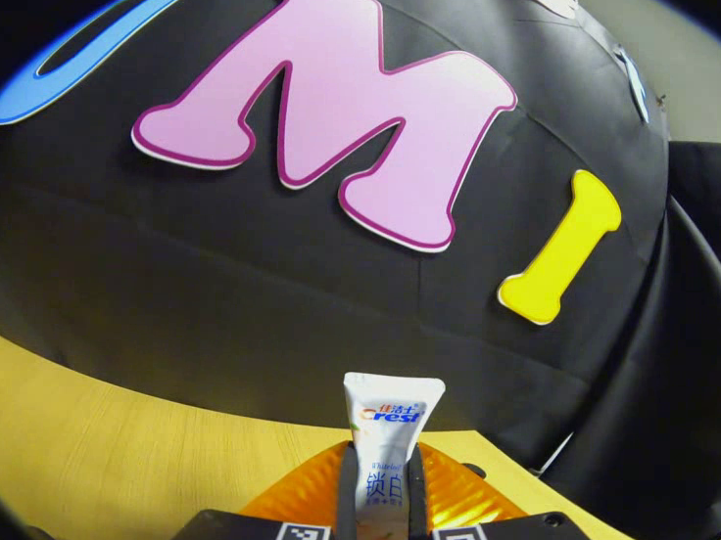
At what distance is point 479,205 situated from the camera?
0.362 metres

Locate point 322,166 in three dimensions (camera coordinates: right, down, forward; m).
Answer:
(-0.037, -0.113, 0.286)

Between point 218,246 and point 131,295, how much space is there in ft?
0.382

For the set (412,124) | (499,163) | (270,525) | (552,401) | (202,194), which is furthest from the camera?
(552,401)

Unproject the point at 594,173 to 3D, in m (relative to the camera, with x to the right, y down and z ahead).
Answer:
(0.393, -0.208, 0.409)

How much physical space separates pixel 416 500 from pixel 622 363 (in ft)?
2.660

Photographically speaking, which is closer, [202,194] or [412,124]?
[202,194]

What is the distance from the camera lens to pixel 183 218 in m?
0.259

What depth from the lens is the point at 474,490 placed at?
72mm

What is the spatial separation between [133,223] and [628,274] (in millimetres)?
870

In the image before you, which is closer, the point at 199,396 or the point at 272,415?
the point at 199,396

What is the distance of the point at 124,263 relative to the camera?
250 mm

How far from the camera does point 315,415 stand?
1.287ft

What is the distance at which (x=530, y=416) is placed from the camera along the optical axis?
1.848ft

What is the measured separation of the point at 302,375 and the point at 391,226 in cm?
22.7

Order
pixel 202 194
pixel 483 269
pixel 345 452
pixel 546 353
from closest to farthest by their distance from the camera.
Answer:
pixel 345 452 → pixel 202 194 → pixel 483 269 → pixel 546 353

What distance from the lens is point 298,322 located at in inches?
13.25

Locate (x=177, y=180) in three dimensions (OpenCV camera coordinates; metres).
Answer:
(-0.168, -0.098, 0.244)

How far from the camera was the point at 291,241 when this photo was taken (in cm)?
30.3

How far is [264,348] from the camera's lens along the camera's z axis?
33.4 cm

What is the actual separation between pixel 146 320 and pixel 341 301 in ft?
0.727

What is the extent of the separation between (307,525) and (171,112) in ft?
1.083

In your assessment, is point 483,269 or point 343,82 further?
point 483,269
